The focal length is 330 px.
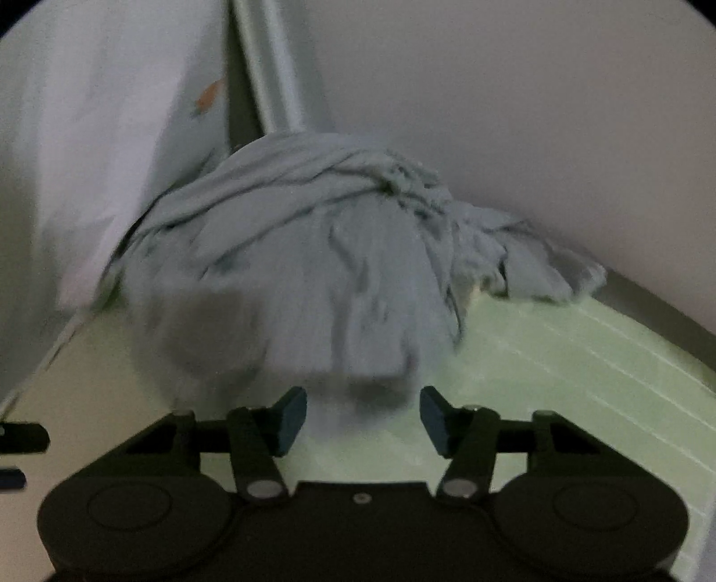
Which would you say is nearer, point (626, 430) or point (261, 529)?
point (261, 529)

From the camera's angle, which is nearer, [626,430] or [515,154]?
[626,430]

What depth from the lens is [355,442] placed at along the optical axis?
8.99 inches

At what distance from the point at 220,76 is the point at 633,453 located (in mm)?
538

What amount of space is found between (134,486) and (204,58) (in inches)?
14.23

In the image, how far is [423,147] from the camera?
369 mm

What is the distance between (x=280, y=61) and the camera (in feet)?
1.277

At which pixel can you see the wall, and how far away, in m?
(514, 97), 0.248 m

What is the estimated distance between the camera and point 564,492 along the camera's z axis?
0.154ft

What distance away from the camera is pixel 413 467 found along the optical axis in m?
0.216

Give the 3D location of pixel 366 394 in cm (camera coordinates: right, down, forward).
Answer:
(0.0, 6.0, 22.3)

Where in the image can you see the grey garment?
[313, 250]

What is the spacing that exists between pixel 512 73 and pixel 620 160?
0.416 feet

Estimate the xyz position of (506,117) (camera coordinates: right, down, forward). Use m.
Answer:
(0.139, -0.186, 0.269)

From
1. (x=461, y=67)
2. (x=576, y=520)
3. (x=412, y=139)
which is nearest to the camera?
(x=576, y=520)

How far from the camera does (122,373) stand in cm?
30.3

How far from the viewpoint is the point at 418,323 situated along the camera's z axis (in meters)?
0.230

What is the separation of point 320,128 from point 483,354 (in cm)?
41.8

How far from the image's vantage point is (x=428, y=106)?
12.72 inches
